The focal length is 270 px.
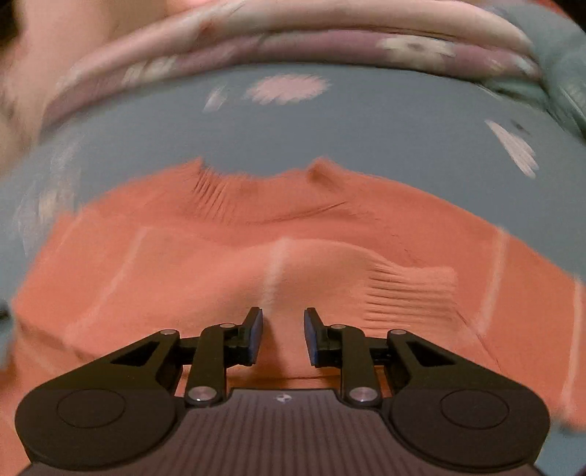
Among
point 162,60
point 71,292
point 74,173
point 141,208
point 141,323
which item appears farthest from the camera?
point 162,60

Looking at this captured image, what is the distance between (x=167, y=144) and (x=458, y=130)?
0.414 m

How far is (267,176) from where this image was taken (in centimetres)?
26.5

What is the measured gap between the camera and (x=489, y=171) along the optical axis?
0.775 feet

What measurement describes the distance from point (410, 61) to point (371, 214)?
0.503m

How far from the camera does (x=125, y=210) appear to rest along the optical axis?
254mm

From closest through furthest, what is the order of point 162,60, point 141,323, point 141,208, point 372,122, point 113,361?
1. point 113,361
2. point 141,323
3. point 141,208
4. point 372,122
5. point 162,60

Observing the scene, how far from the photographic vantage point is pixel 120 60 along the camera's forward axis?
0.572 meters

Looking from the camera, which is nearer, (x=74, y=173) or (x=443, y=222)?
(x=443, y=222)

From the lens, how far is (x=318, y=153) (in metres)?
0.280

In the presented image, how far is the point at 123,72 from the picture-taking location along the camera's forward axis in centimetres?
60.6

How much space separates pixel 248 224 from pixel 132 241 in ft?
0.364

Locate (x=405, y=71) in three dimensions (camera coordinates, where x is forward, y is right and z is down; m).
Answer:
(0.458, 0.265, -0.387)

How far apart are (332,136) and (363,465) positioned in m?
0.321

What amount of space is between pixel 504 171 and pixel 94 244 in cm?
46.1

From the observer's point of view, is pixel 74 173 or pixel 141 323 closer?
pixel 141 323

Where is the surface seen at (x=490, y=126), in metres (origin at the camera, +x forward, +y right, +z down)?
(0.296, 0.319, -0.189)

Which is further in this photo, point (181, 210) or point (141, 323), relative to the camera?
point (181, 210)

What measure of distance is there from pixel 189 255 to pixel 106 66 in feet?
2.807

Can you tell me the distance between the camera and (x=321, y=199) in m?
0.221

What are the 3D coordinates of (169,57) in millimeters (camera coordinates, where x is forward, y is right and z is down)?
(574, -315, -536)

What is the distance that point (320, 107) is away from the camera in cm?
35.5

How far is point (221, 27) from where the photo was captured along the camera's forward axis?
19.33 inches
